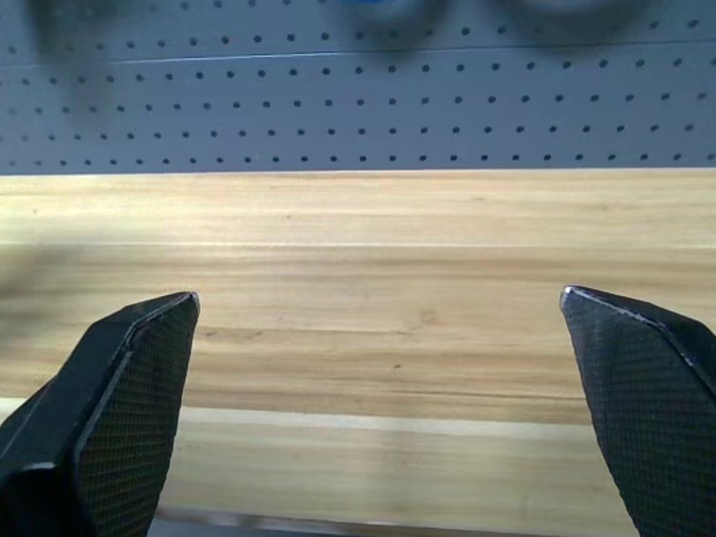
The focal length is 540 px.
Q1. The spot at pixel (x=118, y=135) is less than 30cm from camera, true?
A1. no

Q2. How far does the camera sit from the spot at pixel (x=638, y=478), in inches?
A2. 3.1

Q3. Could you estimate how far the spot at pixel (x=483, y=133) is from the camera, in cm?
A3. 43.3

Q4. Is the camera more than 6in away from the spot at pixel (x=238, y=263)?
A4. yes

